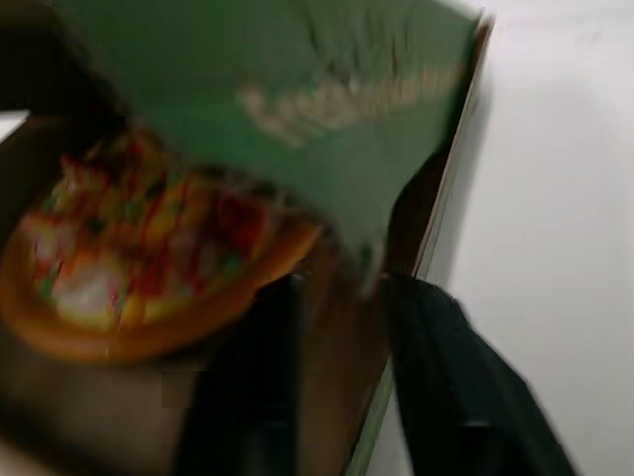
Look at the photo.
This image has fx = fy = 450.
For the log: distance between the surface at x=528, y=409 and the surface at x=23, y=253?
9.0 in

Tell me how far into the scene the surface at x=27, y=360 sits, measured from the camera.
7.6 in

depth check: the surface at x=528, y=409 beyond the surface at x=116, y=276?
No

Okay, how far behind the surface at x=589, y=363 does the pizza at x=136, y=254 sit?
1.4 in

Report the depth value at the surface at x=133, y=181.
8.6 in

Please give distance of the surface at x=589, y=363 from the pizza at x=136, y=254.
7.3 in

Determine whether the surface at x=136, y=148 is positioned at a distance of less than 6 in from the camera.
No

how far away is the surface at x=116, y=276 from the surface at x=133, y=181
2.0 in

